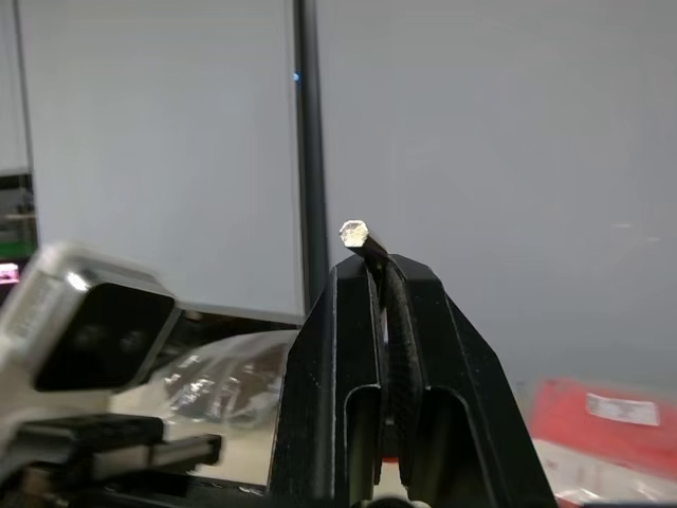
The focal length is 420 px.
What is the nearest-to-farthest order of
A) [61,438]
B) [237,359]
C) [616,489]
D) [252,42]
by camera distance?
[61,438], [616,489], [237,359], [252,42]

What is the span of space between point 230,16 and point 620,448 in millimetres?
906

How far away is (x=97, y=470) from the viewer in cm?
11.8

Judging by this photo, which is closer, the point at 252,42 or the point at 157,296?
the point at 157,296

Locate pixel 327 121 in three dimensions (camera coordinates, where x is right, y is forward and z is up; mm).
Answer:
(-10, 773, 245)

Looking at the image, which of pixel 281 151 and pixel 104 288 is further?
pixel 281 151

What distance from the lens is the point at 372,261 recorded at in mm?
86

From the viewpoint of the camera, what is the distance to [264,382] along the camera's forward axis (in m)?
0.563

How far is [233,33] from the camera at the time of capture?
0.817 meters

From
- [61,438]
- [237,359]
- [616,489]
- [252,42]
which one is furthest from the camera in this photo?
[252,42]

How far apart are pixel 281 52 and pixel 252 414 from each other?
64.7cm

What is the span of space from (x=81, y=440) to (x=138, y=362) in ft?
0.114

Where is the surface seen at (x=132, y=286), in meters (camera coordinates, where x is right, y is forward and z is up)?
(-0.066, 0.137, -0.011)

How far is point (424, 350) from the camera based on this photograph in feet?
0.214

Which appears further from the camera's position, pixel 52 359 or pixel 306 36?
pixel 306 36

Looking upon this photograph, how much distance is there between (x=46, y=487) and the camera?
10.9 cm

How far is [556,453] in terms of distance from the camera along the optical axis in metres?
0.381

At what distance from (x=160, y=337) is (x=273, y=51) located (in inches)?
30.43

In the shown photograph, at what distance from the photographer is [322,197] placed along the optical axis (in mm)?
793

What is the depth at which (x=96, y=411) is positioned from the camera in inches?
5.26

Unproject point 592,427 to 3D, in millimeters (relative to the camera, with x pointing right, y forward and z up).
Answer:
(261, 414, -174)

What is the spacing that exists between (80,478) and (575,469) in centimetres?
39.8

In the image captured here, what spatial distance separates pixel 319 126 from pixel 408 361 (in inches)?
29.78
